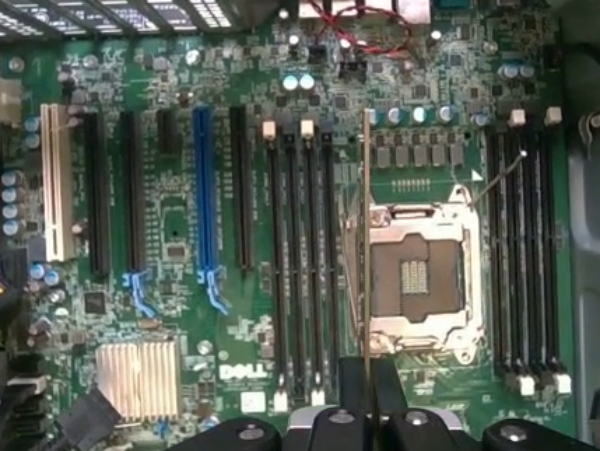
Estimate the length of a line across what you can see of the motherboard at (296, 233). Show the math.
True size ≈ 30.9 cm
Opposite edges: (30, 265), (566, 202)
Size in pixels = sqrt((566 - 30)^2 + (265 - 202)^2) = 540 px
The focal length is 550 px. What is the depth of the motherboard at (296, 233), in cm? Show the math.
Depth = focal length * true size / size in pixels = 550 * 30.9 / 540 = 31.5 cm
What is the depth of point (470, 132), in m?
0.319
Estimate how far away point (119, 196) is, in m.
0.316
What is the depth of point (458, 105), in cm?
31.9
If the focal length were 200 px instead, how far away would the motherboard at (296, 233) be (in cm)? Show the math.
Depth = focal length * true size / size in pixels = 200 * 30.9 / 540 = 11.4 cm
